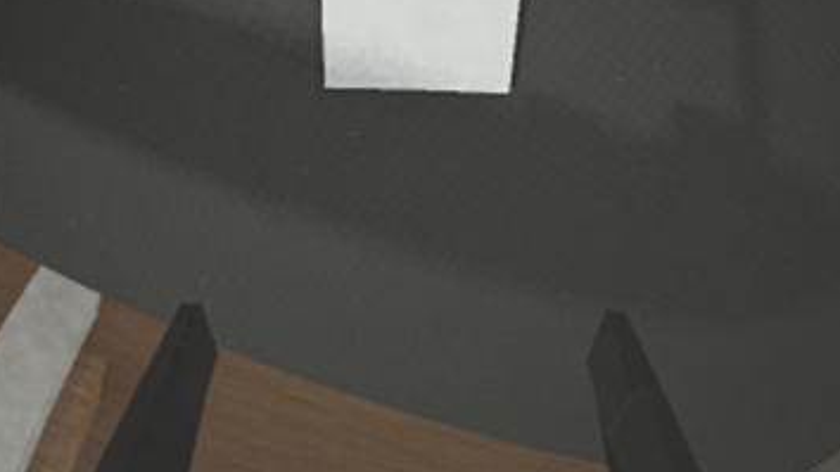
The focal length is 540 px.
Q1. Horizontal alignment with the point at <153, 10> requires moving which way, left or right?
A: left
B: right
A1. A

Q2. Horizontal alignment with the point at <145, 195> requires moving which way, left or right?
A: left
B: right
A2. A

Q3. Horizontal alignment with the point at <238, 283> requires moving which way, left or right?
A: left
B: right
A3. A

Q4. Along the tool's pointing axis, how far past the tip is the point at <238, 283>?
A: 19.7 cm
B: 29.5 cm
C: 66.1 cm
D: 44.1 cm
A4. B

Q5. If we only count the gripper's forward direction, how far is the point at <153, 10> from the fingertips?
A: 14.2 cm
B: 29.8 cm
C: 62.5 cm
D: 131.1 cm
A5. B

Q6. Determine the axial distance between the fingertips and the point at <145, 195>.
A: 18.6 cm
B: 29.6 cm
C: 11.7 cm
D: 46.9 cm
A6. B

